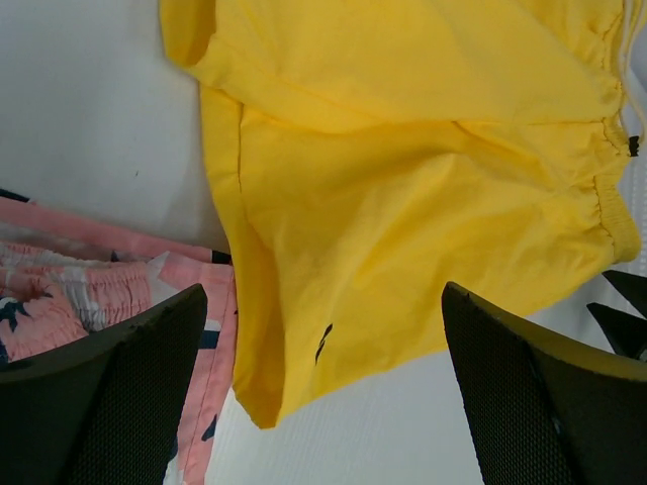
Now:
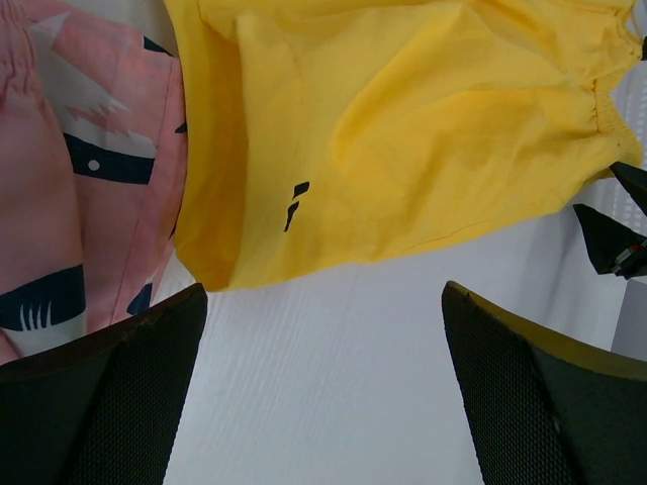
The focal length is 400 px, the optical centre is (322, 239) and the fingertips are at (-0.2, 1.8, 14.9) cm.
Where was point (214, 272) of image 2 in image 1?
[265, 408]
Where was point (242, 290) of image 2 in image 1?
[285, 417]
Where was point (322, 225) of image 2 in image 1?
[344, 349]
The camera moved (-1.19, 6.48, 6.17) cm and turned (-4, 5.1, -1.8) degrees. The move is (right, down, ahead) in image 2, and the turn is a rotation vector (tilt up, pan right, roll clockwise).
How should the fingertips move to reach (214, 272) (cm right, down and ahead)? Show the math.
Same point in image 1: (265, 408)
Lens distortion: small
With the camera's turn undone = (265, 408) rotated by (4, -5.1, 1.8) degrees = (225, 376)
Parallax in y = 376 - 272 = 104 px
Pixels from centre = 376 - 239 = 137 px
Depth = (focal length * move down - pixels from centre * move ahead) / parallax = (400 * 6.48 - 137 * 6.17) / 104 = (2592 - 845.29) / 104 = 1746.71 / 104 = 16.8 cm
Right of the camera = (x - centre x) * depth / focal length = (214 - 322) * 16.8 / 400 = -4.5 cm
Down from the camera = (y - centre y) * depth / focal length = (272 - 239) * 16.8 / 400 = 1.4 cm
Offset = (right, down, depth) - fingertips = (-4.5, 1.4, 16.8) - (-0.2, 1.8, 14.9) = (-4.3, -0.4, 1.9) cm
Is that point where the fingertips would close? maybe
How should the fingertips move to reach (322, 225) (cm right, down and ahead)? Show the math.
Same point in image 1: (344, 349)
Lens distortion: small
With the camera's turn undone = (344, 349) rotated by (4, -5.1, 1.8) degrees = (305, 319)
Parallax in y = 319 - 225 = 94 px
Pixels from centre = 319 - 239 = 80 px
Depth = (focal length * move down - pixels from centre * move ahead) / parallax = (400 * 6.48 - 80 * 6.17) / 94 = (2592 - 493.6) / 94 = 2098.4 / 94 = 22.3 cm
Right of the camera = (x - centre x) * depth / focal length = (322 - 322) * 22.3 / 400 = 0.0 cm
Down from the camera = (y - centre y) * depth / focal length = (225 - 239) * 22.3 / 400 = -0.8 cm
Offset = (right, down, depth) - fingertips = (0.0, -0.8, 22.3) - (-0.2, 1.8, 14.9) = (0.2, -2.6, 7.4) cm
Is that point where the fingertips would close? no
